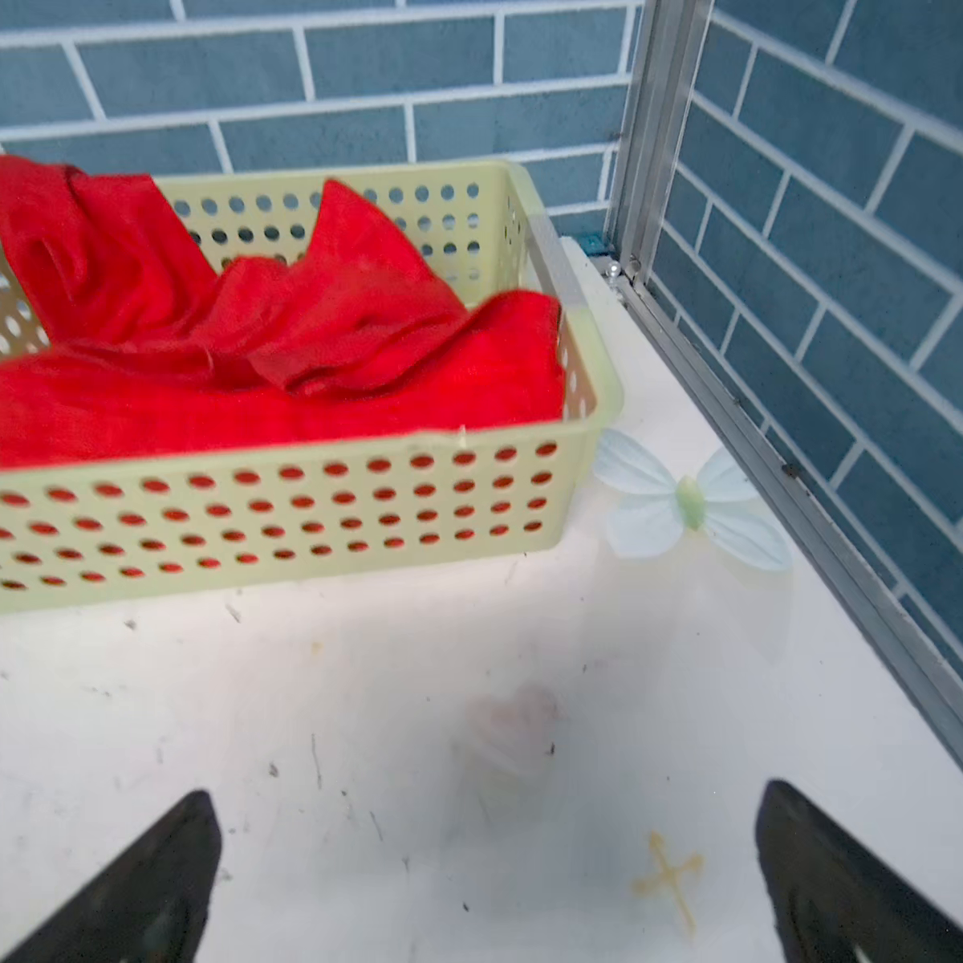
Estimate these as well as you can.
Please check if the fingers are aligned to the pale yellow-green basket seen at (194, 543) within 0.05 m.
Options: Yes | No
No

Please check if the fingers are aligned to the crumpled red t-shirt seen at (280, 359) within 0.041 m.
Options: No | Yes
No

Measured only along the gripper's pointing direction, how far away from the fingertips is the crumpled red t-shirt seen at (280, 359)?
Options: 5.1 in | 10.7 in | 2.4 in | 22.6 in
5.1 in

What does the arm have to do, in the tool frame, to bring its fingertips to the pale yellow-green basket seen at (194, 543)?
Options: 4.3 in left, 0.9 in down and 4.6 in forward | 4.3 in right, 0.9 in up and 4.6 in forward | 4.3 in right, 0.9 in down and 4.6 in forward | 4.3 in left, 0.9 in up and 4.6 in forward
4.3 in left, 0.9 in down and 4.6 in forward

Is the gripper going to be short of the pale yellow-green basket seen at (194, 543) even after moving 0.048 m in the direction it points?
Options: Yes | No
Yes

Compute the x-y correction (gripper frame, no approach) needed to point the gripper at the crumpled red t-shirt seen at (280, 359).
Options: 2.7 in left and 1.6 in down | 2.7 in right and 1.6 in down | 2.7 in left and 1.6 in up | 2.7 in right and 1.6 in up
2.7 in left and 1.6 in up

